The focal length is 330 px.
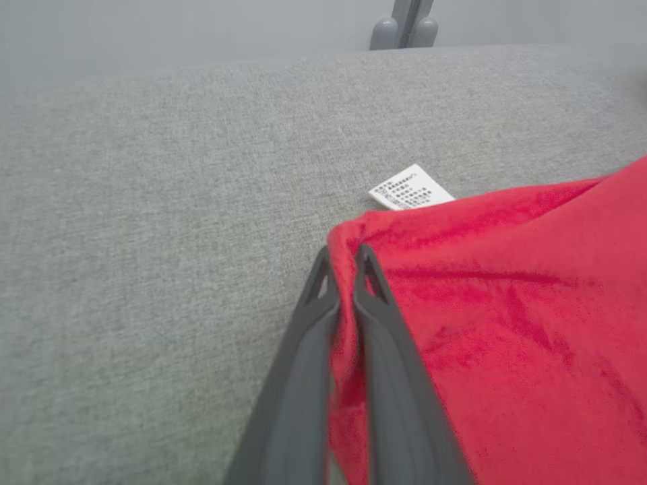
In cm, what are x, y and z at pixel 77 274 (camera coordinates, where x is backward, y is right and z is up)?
(-12.6, -9.0, -1.2)

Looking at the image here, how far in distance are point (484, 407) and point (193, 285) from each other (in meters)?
0.108

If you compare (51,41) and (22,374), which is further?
(51,41)

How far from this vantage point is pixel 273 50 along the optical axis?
0.469 meters

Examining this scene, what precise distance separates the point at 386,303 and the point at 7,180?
0.174 m

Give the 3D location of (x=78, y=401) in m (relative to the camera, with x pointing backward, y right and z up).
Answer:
(-0.105, -0.075, -0.048)

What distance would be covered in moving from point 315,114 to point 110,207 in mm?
106

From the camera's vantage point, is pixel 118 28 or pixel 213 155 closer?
pixel 213 155

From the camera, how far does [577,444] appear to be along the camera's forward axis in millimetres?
96

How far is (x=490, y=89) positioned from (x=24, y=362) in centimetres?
25.9

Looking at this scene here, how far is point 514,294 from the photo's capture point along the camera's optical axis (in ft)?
0.401

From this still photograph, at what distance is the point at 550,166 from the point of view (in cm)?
16.2

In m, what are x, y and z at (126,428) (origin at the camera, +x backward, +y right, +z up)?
(-0.102, -0.058, -0.055)

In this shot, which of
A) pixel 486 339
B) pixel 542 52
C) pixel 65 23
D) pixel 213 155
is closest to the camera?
pixel 486 339

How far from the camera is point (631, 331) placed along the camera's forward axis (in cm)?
11.5

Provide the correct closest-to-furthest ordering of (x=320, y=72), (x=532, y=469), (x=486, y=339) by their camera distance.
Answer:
(x=532, y=469)
(x=486, y=339)
(x=320, y=72)

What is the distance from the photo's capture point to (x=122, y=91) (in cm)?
18.7

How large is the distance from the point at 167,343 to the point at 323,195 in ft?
0.268

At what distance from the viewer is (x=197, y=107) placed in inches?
7.07

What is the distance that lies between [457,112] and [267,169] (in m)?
0.115

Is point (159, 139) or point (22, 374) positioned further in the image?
point (159, 139)

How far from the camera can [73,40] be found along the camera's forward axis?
40.9 cm

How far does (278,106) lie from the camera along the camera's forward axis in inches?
7.12
